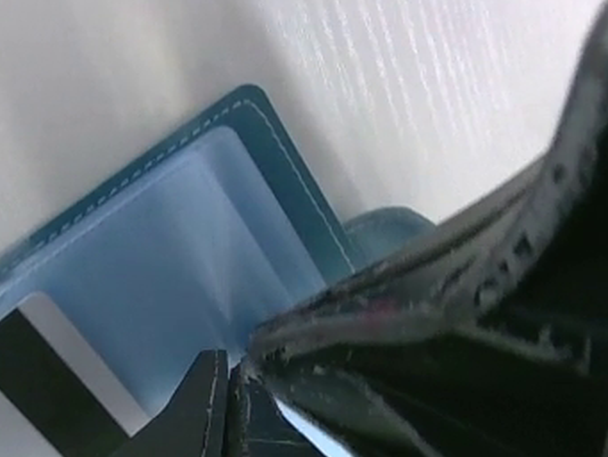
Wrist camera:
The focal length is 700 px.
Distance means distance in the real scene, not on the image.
1. Please estimate how far the spot at pixel <259, 222> lies from the spot at pixel <25, 398>.
About 6.1cm.
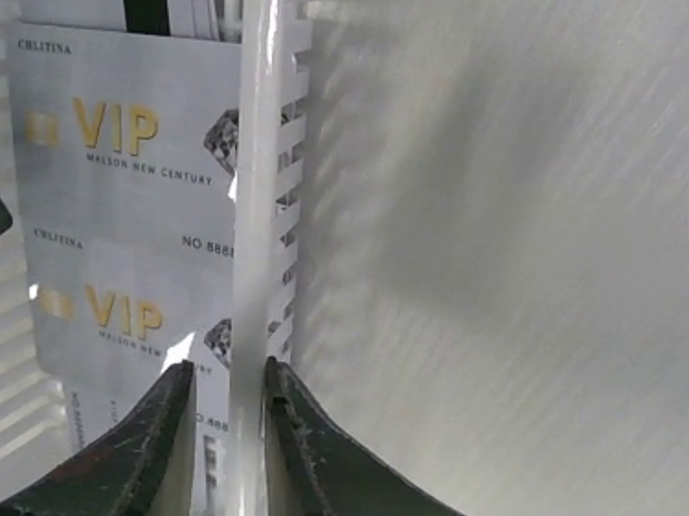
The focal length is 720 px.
2. Please estimate how far the spot at pixel <528, 32> lies from the spot at pixel <496, 478>.
About 10.0cm.
